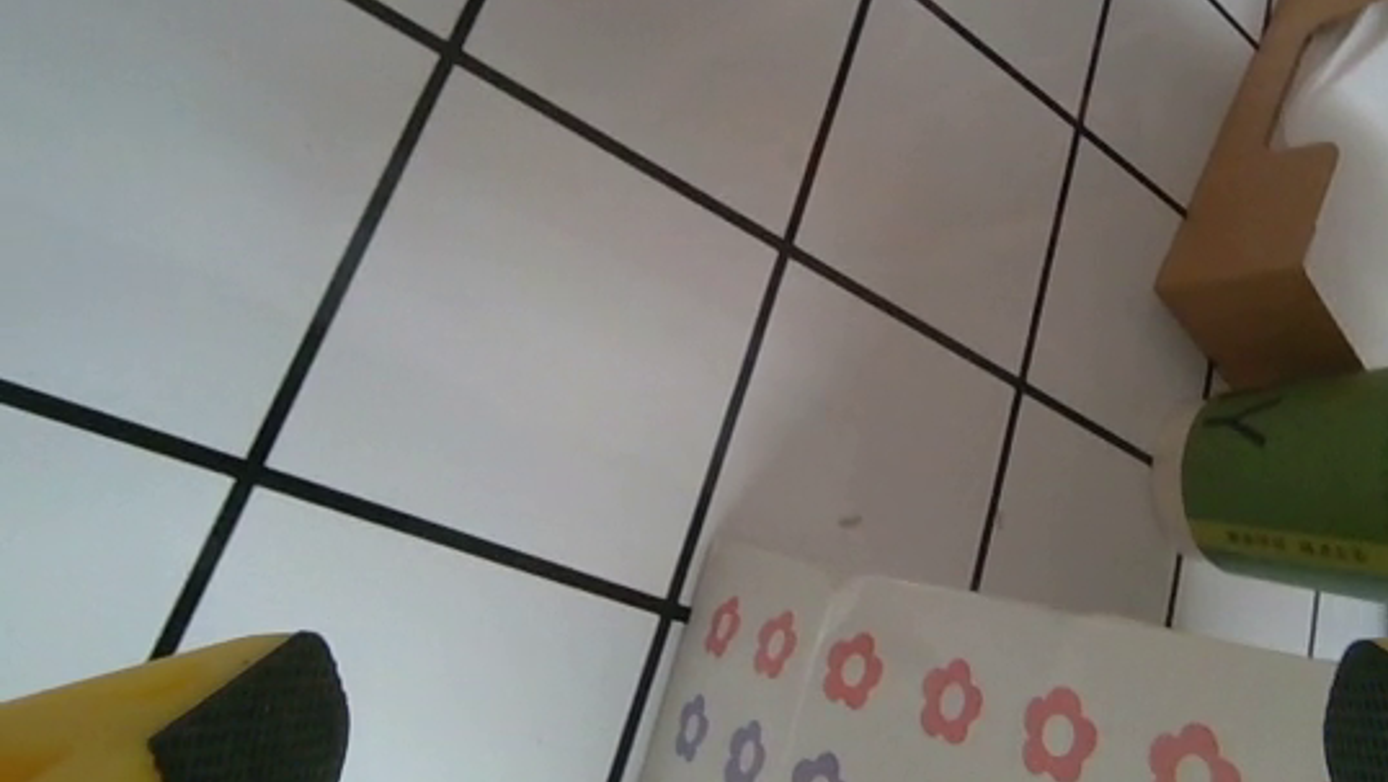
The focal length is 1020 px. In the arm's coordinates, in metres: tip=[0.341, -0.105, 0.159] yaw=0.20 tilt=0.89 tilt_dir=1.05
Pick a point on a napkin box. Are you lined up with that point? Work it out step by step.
Napkin box: pixel (1252, 269)
Where the gripper would land if lowered straight down: (372, 570)
Offset right in the picture ≈ 0.271 m
Offset up in the picture ≈ 0.091 m
Picture right, in the arm's axes = (cos(yaw), sin(yaw)) = (cos(0.20), sin(0.20)) = (0.980, 0.199)
Picture up, in the arm's axes = (-sin(yaw), cos(yaw)) = (-0.199, 0.980)
Move = offset right · picture right + offset up · picture up = 0.271 · (0.980, 0.199) + 0.091 · (-0.199, 0.980) = (0.247, 0.143) m
Goal = tip + move = (0.341, -0.105) + (0.247, 0.143) = (0.588, 0.038) m
Distance to move = √(0.247² + 0.143²) = 0.285 m
Lined up (within 0.02 m)? 0.285 ≥ 0.02, so no
